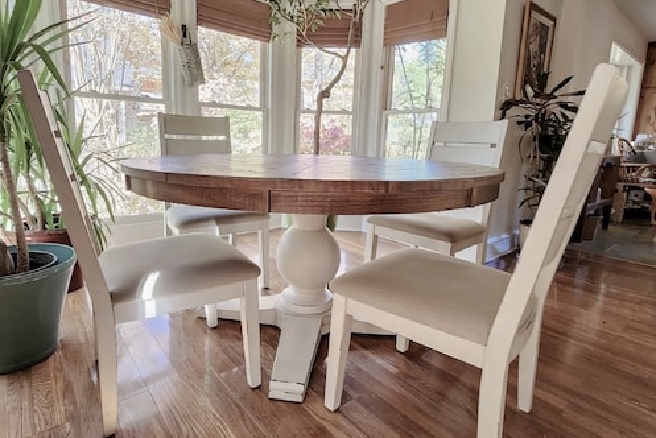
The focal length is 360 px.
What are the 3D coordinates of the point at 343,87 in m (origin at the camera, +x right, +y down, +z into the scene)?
(0.10, -0.95, 2.56)

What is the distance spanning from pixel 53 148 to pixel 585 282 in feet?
8.97

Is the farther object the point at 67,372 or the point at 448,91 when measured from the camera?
the point at 448,91

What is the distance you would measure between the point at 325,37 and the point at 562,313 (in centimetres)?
180

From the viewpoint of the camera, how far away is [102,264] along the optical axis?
103 cm

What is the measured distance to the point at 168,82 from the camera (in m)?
1.99

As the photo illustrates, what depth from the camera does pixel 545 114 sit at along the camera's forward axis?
2385 millimetres

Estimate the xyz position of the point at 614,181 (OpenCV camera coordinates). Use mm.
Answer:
(2598, -358, 3516)

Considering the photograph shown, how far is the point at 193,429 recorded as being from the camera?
39.9 inches

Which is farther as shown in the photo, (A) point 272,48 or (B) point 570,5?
(A) point 272,48

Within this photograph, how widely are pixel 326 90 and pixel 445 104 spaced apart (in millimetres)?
668

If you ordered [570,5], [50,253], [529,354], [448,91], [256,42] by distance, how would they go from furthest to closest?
[448,91] > [256,42] > [50,253] > [529,354] > [570,5]

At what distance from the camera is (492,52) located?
1.59 metres

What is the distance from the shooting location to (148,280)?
942 mm

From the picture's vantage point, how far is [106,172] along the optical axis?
1738mm

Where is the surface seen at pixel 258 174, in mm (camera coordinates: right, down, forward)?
(-176, -110, 871)

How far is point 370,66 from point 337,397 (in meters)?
1.67

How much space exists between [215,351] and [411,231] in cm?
94

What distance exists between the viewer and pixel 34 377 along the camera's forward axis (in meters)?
1.16

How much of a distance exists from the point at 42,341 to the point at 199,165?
2.91 feet

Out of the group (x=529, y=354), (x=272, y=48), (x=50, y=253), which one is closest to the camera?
(x=529, y=354)

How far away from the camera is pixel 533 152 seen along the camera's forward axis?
2578 millimetres

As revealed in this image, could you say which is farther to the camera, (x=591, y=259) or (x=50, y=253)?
(x=591, y=259)
